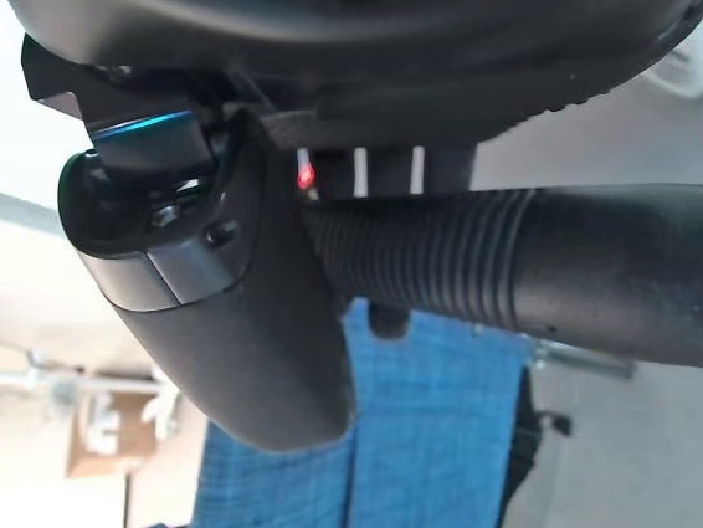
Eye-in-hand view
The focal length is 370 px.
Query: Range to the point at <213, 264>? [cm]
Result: Approx. 6.1cm
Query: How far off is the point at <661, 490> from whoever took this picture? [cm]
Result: Approx. 64.0cm
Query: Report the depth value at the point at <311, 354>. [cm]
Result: Approx. 8.0cm
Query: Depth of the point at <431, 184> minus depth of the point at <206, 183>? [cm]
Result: Approx. 7.3cm
